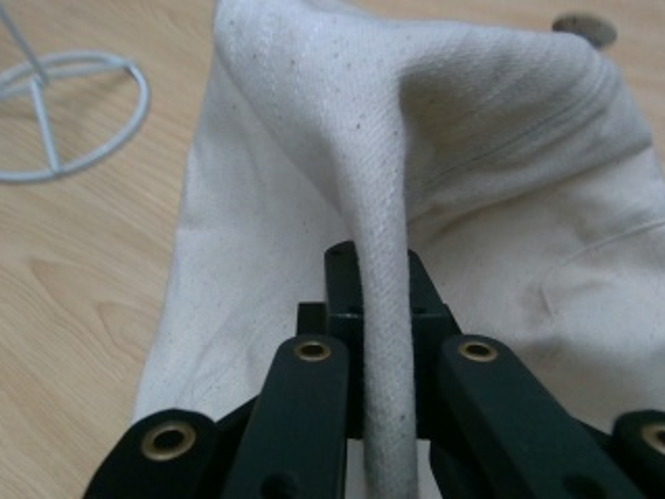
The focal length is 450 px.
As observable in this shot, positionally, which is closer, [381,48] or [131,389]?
[381,48]

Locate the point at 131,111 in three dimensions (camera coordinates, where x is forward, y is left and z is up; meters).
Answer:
(0.326, 0.146, 0.101)

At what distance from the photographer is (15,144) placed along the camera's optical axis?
0.312 meters

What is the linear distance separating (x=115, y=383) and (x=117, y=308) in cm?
4.1

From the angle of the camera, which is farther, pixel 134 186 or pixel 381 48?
pixel 134 186

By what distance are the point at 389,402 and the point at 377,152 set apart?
0.146 ft

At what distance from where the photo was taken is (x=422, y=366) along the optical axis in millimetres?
80

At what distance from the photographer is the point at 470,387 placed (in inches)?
2.47

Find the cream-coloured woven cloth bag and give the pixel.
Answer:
(468, 156)

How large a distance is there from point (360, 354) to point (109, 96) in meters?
0.335

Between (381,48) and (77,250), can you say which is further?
(77,250)

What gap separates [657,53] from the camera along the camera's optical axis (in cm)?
34.8

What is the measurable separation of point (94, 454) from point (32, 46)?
1.144 feet

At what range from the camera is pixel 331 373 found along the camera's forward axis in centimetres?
6.7

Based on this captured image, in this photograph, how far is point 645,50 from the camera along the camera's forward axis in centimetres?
34.9

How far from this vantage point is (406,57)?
0.089m

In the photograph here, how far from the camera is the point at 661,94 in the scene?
0.322 meters

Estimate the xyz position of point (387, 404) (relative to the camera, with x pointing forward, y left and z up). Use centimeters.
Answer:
(7.6, -0.9, -2.6)
